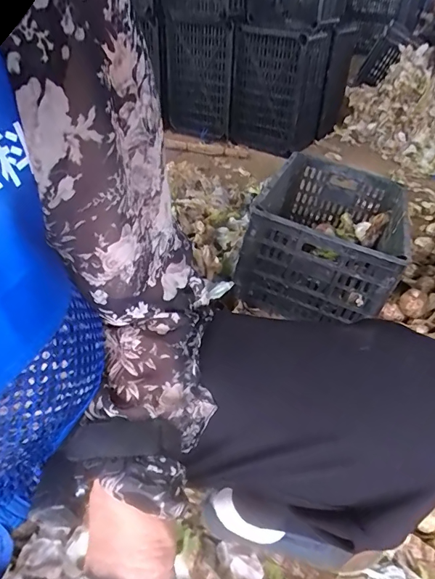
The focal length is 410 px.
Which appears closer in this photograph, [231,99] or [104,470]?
[104,470]

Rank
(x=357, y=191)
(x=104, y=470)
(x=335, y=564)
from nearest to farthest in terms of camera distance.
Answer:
1. (x=104, y=470)
2. (x=335, y=564)
3. (x=357, y=191)

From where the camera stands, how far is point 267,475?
0.280m

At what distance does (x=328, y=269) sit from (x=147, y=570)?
0.628 metres

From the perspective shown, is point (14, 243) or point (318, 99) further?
point (318, 99)

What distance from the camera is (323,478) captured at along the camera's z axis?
259mm

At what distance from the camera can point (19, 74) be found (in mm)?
149

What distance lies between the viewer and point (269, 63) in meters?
1.510

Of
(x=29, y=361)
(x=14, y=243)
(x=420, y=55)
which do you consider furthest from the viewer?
(x=420, y=55)

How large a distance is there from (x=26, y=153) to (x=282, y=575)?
0.581 metres

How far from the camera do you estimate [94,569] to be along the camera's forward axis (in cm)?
22.0

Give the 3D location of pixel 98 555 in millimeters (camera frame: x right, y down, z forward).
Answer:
(-67, 150, 224)

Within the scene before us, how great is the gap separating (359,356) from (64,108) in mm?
210

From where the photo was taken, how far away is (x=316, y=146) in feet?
6.067

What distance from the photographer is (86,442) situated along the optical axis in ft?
0.830

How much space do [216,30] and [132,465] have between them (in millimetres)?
1656

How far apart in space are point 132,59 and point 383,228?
3.157 ft

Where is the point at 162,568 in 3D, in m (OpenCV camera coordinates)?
(-0.030, 0.151, 0.214)

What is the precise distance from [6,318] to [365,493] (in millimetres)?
227

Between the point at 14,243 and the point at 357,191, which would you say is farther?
the point at 357,191

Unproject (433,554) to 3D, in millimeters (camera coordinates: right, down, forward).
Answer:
(286, 351, 522)

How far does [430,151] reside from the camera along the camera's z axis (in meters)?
1.612

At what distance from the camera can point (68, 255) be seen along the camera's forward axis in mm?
235
